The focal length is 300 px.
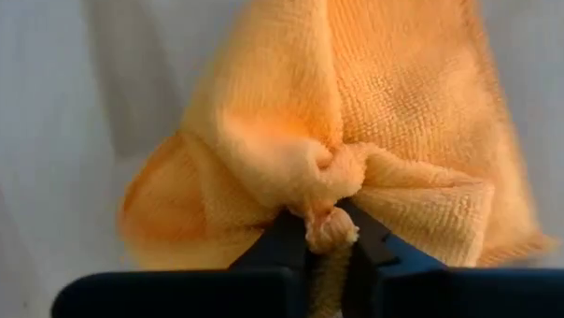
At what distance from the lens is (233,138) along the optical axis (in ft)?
0.305

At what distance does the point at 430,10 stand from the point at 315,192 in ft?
0.242

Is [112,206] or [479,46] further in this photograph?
[112,206]

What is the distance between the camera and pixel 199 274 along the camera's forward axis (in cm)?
3.6

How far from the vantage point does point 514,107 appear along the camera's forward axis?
0.105 metres

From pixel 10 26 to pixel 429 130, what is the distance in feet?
0.500

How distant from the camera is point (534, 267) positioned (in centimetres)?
11.6

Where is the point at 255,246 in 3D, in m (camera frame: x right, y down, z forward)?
(-0.006, 0.019, 0.067)

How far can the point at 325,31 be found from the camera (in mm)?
97

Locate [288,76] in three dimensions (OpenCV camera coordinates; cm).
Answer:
(0.2, -2.6, 9.7)

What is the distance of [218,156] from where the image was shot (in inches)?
3.88

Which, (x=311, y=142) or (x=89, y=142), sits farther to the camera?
(x=89, y=142)

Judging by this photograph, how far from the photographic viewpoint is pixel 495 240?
109 millimetres

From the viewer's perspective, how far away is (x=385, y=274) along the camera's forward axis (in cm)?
5.6

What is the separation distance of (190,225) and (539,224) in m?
0.132

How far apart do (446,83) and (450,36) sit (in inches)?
0.66

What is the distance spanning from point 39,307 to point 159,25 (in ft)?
0.429

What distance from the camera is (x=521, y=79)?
0.103 meters

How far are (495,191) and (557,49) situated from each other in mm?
53

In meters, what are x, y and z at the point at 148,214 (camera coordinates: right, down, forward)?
(-0.049, 0.020, 0.113)

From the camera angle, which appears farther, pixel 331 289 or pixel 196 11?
pixel 196 11
